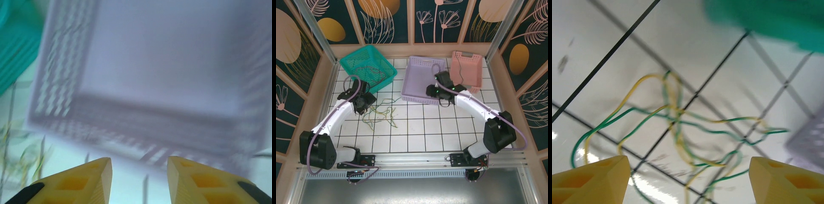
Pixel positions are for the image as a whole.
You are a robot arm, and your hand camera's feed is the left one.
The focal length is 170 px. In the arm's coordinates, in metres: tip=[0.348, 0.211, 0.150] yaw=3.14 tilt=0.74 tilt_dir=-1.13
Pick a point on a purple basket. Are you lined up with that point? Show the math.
Purple basket: at (170, 63)
Spot straight below the gripper: (177, 148)
Gap right in the picture ~ -0.001 m
Gap up in the picture ~ 0.114 m
Picture right, in the arm's axes = (cos(yaw), sin(yaw)) = (cos(3.14), sin(3.14)) = (-1.000, 0.002)
Picture up, in the arm's axes = (-sin(yaw), cos(yaw)) = (-0.002, -1.000)
Move = gap right * picture right + gap up * picture up = -0.001 * (-1.000, 0.002) + 0.114 * (-0.002, -1.000) = (0.001, -0.114) m
Target = tip + move = (0.348, 0.211) + (0.001, -0.114) = (0.349, 0.097) m
Length of the move = sqrt(0.001**2 + (-0.114)**2) = 0.114 m
Lined up (within 0.02 m)? 0.114 >= 0.02, so no
